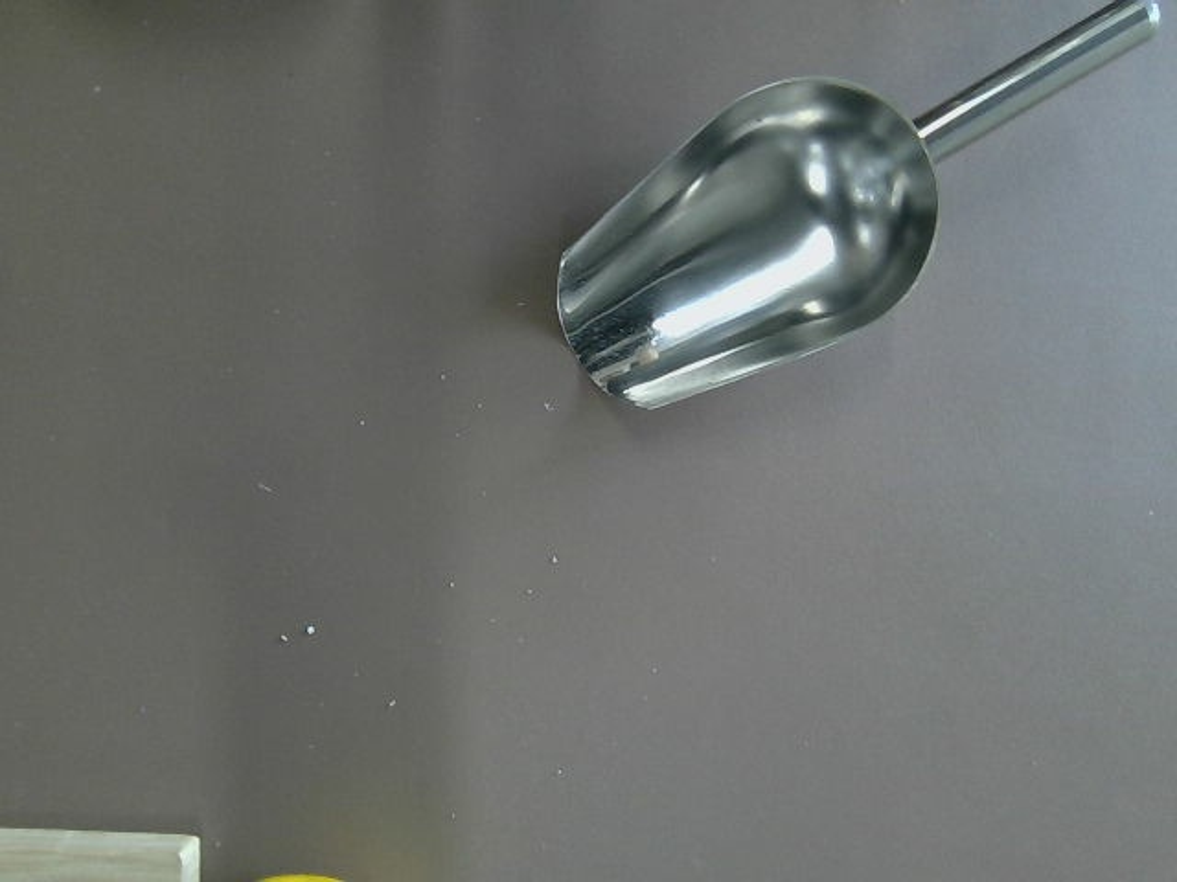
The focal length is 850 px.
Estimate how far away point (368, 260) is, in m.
0.345
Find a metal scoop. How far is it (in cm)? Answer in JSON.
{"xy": [754, 239], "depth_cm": 32.7}
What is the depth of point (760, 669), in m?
0.350
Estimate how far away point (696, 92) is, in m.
0.351
